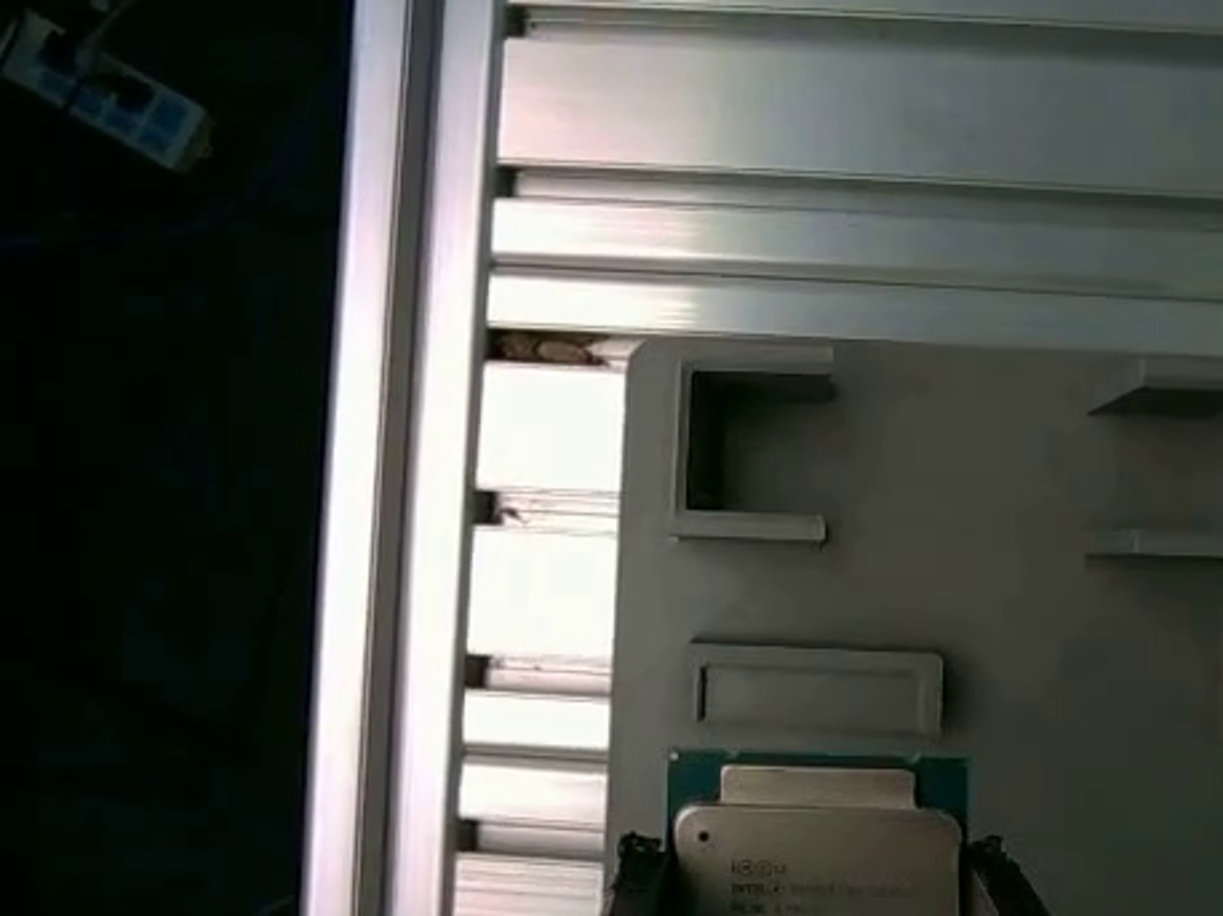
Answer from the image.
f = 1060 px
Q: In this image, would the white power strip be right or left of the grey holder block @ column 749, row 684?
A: left
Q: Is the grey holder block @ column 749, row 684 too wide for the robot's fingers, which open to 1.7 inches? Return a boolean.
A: False
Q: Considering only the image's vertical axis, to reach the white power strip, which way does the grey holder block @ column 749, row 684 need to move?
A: up
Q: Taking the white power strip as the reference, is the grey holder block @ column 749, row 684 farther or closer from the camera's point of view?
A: closer
